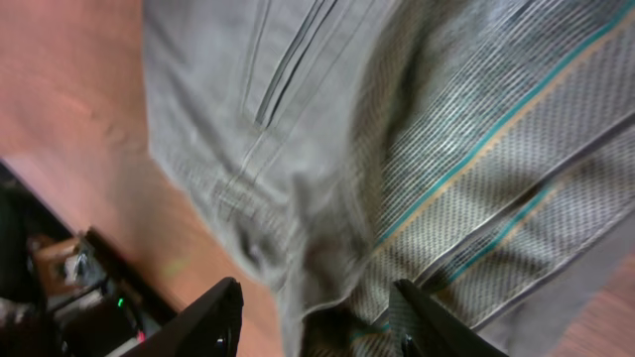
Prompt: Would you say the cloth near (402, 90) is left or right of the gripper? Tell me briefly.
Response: I'm going with right.

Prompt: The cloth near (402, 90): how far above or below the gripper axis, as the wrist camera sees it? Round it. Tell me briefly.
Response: Estimate: 5 centimeters up.

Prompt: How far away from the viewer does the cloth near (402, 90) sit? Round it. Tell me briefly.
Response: It's roughly 14 centimeters from the lens.

